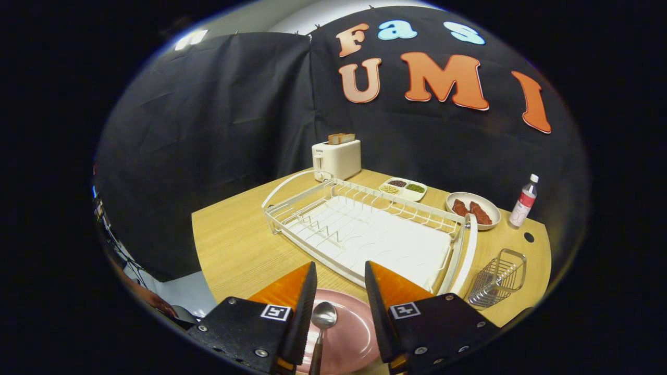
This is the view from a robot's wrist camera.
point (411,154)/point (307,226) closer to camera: point (307,226)
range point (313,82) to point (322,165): 73 cm
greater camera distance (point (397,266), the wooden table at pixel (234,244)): the wooden table at pixel (234,244)
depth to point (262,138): 80 cm
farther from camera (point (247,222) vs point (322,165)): point (322,165)
